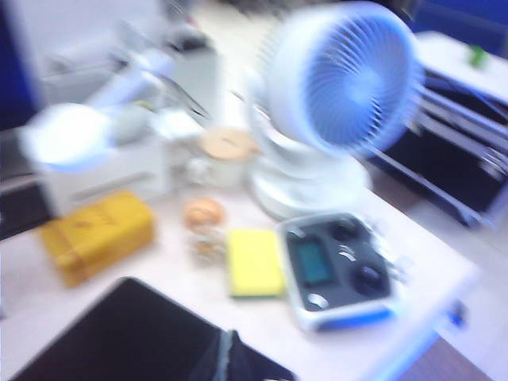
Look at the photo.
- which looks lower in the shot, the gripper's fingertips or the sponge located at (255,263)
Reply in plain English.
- The gripper's fingertips are lower in the shot.
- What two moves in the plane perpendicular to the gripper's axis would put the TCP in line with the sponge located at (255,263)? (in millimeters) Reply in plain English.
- In gripper coordinates, pointing the fingers straight at the sponge located at (255,263) calls for a shift of 2 mm left and 248 mm down.
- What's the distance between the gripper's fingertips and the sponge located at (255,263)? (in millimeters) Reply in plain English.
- Measured from the fingertips, the sponge located at (255,263) is 406 mm away.
